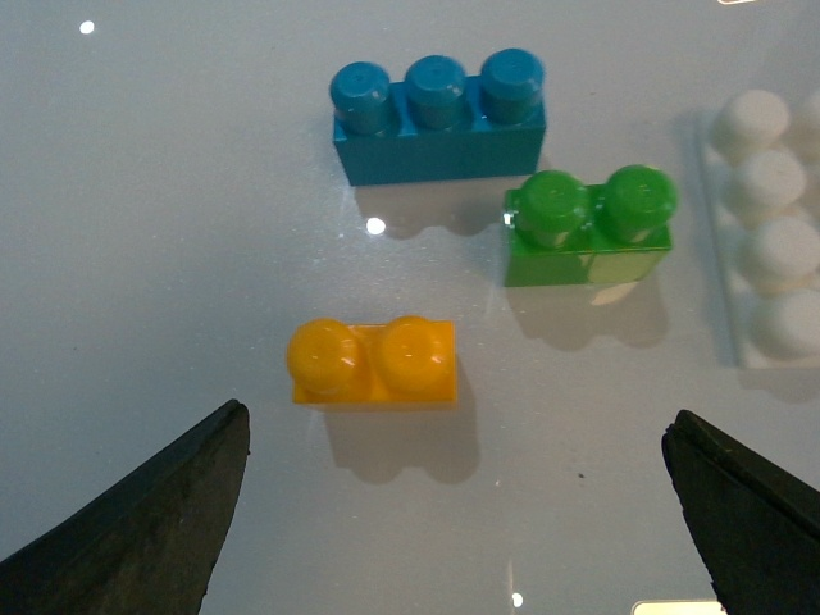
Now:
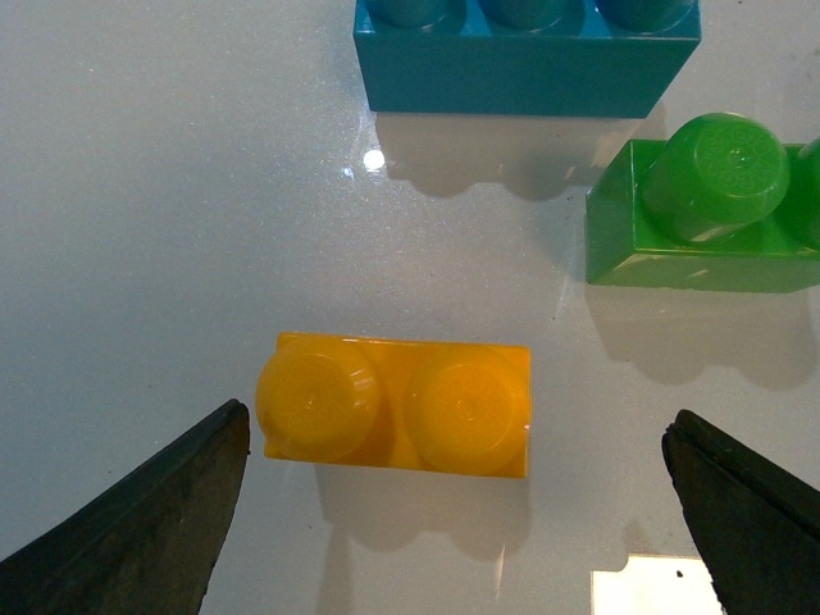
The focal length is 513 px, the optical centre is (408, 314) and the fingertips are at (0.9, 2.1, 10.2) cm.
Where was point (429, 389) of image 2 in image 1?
[385, 341]
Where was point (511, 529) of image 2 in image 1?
[468, 461]
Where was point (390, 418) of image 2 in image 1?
[368, 368]
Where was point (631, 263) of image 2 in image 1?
[517, 266]
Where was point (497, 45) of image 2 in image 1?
[423, 139]
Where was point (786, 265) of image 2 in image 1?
[618, 258]
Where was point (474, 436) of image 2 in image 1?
[411, 364]
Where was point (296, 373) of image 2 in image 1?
[308, 340]
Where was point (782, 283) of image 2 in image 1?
[626, 272]
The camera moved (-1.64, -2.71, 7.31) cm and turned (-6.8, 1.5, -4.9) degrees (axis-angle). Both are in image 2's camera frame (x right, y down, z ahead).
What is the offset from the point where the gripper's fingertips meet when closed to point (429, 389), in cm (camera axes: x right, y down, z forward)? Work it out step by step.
In image 1: (385, 341)
Lens distortion: small
Without the rotation = (385, 341) rotated by (6.8, -1.5, 4.9) degrees = (372, 277)
Shift in y = 277 - 389 = -112 px
Pixels from centre = 277 - 314 = -37 px
Depth = (focal length * move down - pixels from centre * move ahead) / shift = (513 * (-2.71) - (-37) * 7.31) / (-112) = (-1390.23 - (-270.47)) / (-112) = -1119.76 / (-112) = 10.0 cm
Right of the camera = (x - centre x) * depth / focal length = (429 - 408) * 10.0 / 513 = 0.4 cm
Down from the camera = (y - centre y) * depth / focal length = (389 - 314) * 10.0 / 513 = 1.5 cm
From the fingertips = (right, down, depth) - fingertips = (0.4, 1.5, 10.0) - (0.9, 2.1, 10.2) = (-0.5, -0.6, -0.2) cm
Between the fingers? yes
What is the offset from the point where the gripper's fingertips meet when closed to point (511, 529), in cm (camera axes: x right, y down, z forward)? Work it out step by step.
In image 1: (468, 461)
Lens distortion: small
Without the rotation = (468, 461) rotated by (6.8, -1.5, 4.9) degrees = (443, 401)
Shift in y = 401 - 529 = -128 px
Pixels from centre = 401 - 314 = 87 px
Depth = (focal length * move down - pixels from centre * move ahead) / shift = (513 * (-2.71) - 87 * 7.31) / (-128) = (-1390.23 - 635.97) / (-128) = -2026.2 / (-128) = 15.8 cm
Right of the camera = (x - centre x) * depth / focal length = (511 - 408) * 15.8 / 513 = 3.2 cm
Down from the camera = (y - centre y) * depth / focal length = (529 - 314) * 15.8 / 513 = 6.6 cm
From the fingertips = (right, down, depth) - fingertips = (3.2, 6.6, 15.8) - (0.9, 2.1, 10.2) = (2.3, 4.5, 5.6) cm
Between the fingers? no
